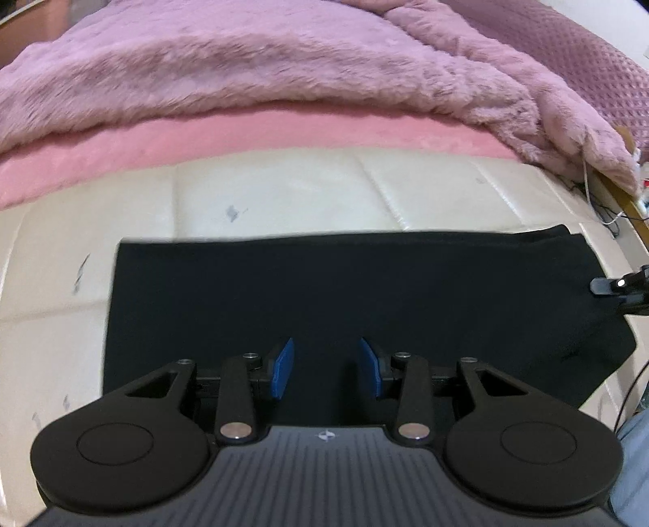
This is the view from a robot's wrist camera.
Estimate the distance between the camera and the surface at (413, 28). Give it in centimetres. 76
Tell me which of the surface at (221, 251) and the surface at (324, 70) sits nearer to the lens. surface at (221, 251)
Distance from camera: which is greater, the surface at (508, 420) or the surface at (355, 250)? surface at (355, 250)
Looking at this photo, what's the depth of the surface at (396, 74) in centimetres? 36
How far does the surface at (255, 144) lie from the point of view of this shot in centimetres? 32
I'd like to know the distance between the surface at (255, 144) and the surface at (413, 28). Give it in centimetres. 90
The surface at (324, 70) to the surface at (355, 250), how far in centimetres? 25
